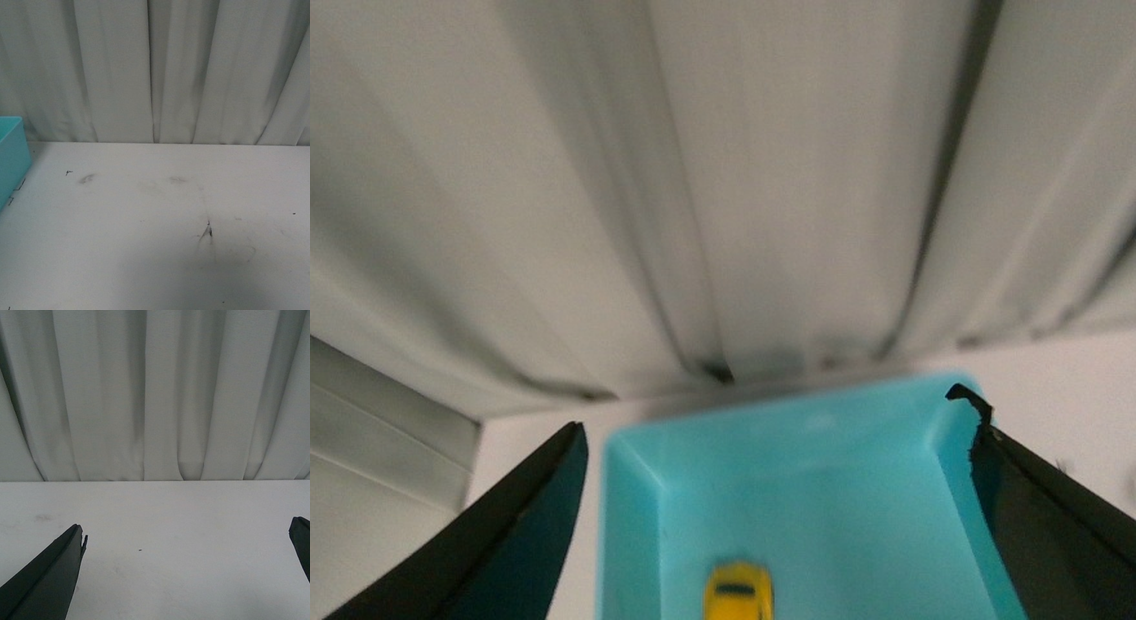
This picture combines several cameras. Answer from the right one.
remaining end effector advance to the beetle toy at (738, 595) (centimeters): 12.0
